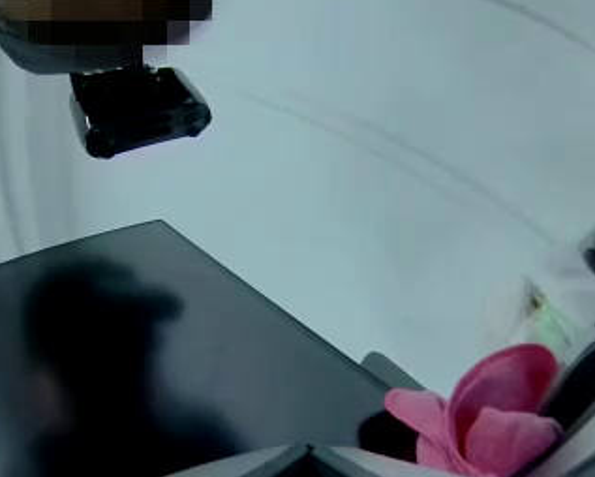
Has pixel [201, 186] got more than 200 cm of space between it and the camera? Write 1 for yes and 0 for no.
0
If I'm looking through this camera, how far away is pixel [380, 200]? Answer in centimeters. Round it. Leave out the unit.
51
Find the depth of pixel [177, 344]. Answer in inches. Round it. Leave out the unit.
5
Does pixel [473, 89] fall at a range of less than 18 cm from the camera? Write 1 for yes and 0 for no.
0
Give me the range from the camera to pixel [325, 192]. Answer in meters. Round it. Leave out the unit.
0.57
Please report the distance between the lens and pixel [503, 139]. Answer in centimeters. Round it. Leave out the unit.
38
